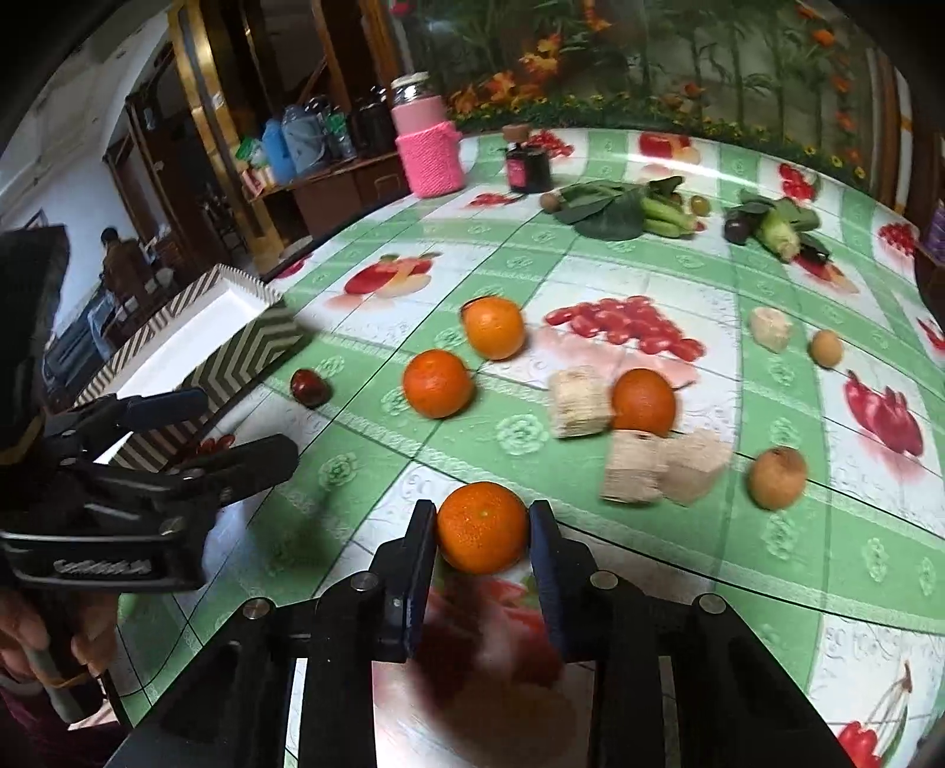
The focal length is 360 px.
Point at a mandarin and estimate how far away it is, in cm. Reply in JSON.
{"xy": [480, 521], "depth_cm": 10.7}
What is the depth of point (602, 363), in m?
0.181
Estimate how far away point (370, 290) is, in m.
0.278
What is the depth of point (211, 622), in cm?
12.0
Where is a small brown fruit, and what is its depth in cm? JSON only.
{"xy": [549, 201], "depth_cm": 31.5}
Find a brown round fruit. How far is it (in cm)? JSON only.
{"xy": [779, 473], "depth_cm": 10.2}
